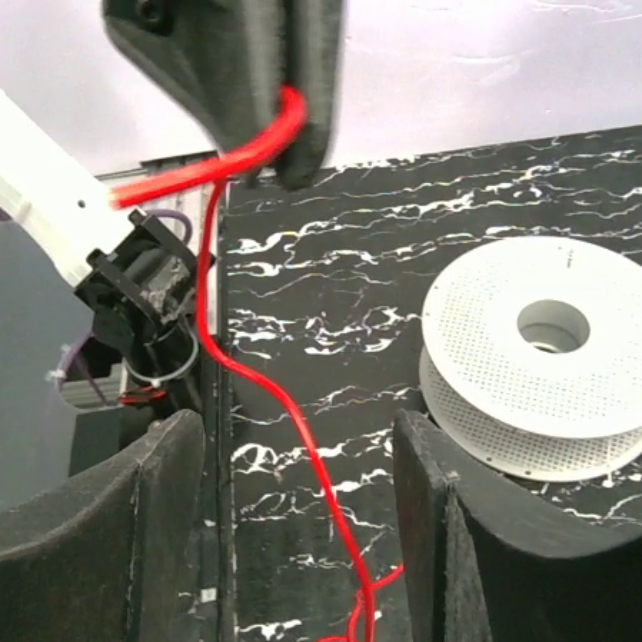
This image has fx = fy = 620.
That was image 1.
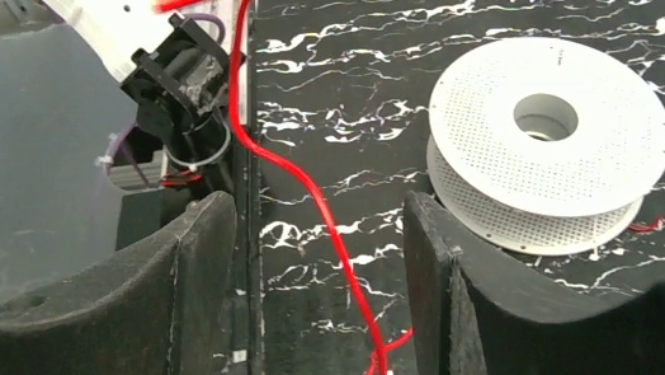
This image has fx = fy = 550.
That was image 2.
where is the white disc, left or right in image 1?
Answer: right
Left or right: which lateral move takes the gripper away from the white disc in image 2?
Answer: left
